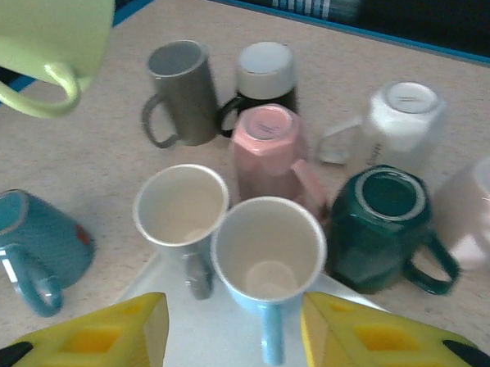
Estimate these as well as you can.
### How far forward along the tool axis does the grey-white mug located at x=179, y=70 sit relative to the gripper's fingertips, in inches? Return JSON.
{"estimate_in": 12.6}

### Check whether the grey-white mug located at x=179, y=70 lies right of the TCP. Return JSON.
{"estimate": false}

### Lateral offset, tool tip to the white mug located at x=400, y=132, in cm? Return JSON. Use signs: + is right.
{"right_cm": 15.3}

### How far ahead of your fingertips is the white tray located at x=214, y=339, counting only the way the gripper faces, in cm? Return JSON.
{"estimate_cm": 13.8}

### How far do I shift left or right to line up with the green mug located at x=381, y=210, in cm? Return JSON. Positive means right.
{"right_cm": 10.9}

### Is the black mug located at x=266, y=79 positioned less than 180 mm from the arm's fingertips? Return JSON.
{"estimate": false}

